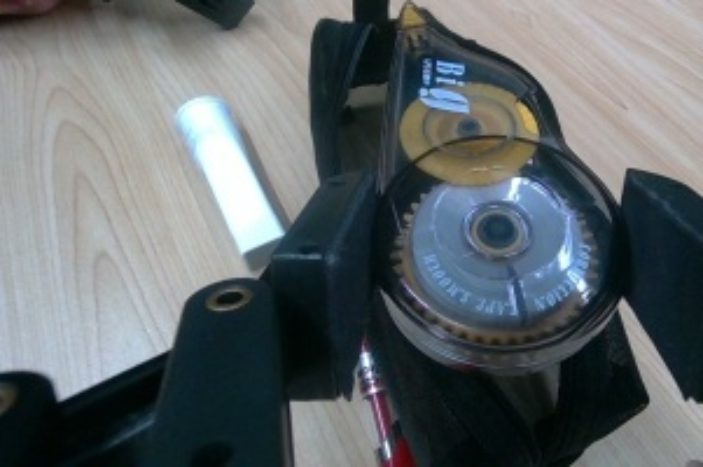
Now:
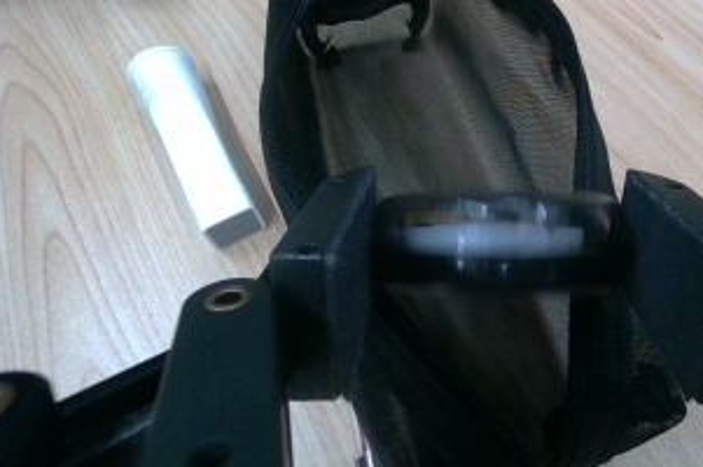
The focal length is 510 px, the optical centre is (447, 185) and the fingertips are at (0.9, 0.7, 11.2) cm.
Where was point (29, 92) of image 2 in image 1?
[79, 130]
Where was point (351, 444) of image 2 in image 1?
[365, 438]
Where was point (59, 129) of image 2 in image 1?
[107, 164]
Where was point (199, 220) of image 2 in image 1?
[238, 245]
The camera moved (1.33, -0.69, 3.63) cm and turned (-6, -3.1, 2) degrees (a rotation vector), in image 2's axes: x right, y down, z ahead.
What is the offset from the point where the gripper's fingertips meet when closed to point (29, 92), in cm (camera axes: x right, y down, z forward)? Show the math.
Same point in image 1: (79, 130)
Lens distortion: small
Without the rotation = (79, 130) rotated by (6, 3.1, -2) degrees = (112, 90)
Shift in x = 112 - 29 = 83 px
Pixels from centre = 112 - 447 = -335 px
Depth = (focal length · move right - pixels from centre · move ahead) / shift = (510 · 1.33 - (-335) · 3.63) / 83 = (678.3 - (-1216.05)) / 83 = 1894.35 / 83 = 22.8 cm
Right of the camera ≈ -18.9 cm
Down from the camera ≈ -4.3 cm
Offset = (right, down, depth) - fingertips = (-18.9, -4.3, 22.8) - (0.9, 0.7, 11.2) = (-19.8, -5.0, 11.6) cm
Between the fingers? no
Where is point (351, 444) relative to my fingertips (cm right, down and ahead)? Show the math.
Same point in image 1: (365, 438)
Lens distortion: small
Without the rotation = (365, 438) rotated by (6, 3.1, -2) degrees = (404, 375)
Shift in y = 375 - 444 = -69 px
Pixels from centre = 375 - 185 = 190 px
Depth = (focal length · move down - pixels from centre · move ahead) / shift = (510 · (-0.69) - 190 · 3.63) / (-69) = (-351.9 - 689.7) / (-69) = -1041.6 / (-69) = 15.1 cm
Right of the camera = (x - centre x) · depth / focal length = (351 - 447) · 15.1 / 510 = -2.8 cm
Down from the camera = (y - centre y) · depth / focal length = (444 - 185) · 15.1 / 510 = 7.7 cm
Offset = (right, down, depth) - fingertips = (-2.8, 7.7, 15.1) - (0.9, 0.7, 11.2) = (-3.7, 7.0, 3.9) cm
Between the fingers? no
